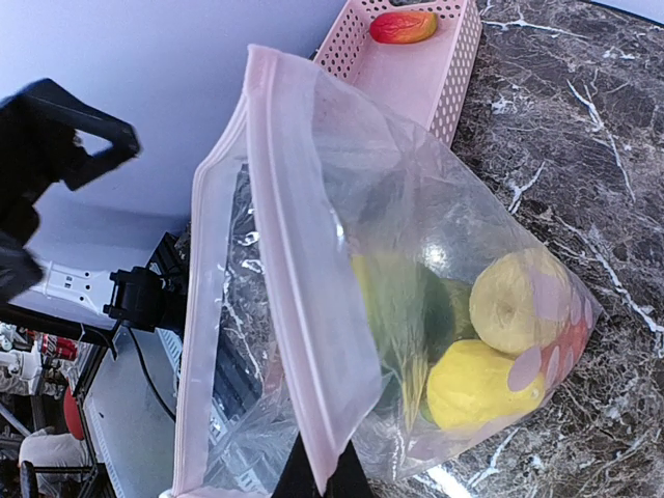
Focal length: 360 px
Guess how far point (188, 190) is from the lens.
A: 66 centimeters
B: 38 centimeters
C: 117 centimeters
A: 66 centimeters
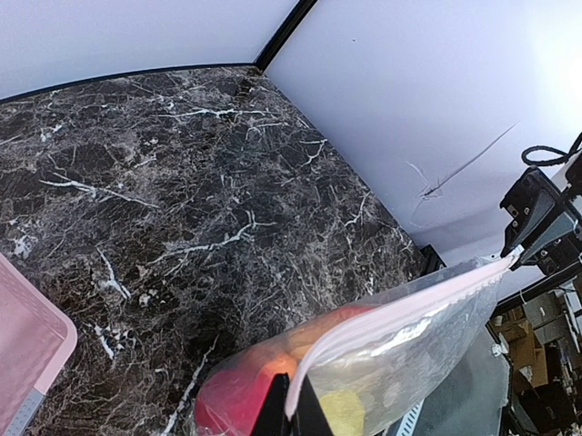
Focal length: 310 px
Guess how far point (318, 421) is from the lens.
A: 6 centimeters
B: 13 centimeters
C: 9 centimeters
A: 6 centimeters
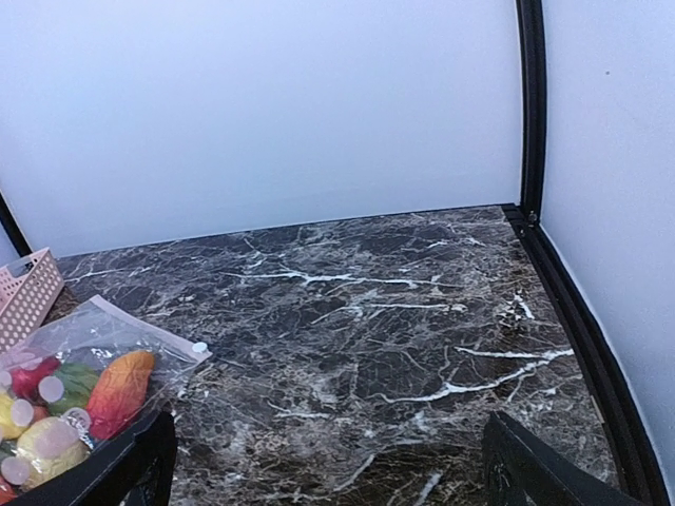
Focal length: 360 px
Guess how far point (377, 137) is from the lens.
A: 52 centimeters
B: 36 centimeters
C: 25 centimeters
A: 52 centimeters
